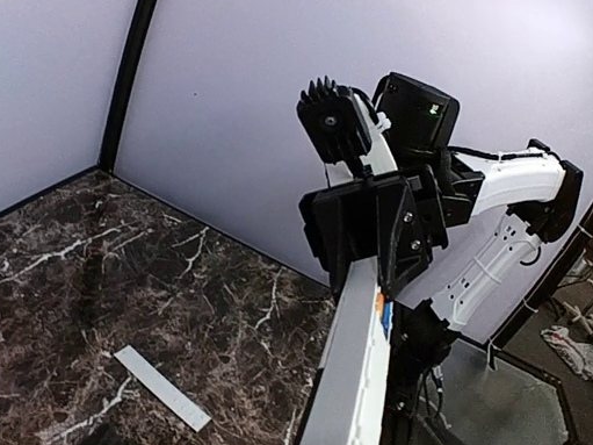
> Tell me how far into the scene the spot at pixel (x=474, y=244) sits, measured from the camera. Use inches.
Close to 30.3 inches.
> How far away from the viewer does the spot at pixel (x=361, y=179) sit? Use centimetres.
Depth: 27.7 centimetres.
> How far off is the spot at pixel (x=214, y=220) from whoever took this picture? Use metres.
Maybe 0.896 metres.
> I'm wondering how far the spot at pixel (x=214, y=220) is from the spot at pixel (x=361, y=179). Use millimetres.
Close to 662 millimetres.
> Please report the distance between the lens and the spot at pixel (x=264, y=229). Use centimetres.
Looks like 87.7 centimetres.
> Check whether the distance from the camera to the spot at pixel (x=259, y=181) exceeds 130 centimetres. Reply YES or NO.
NO.
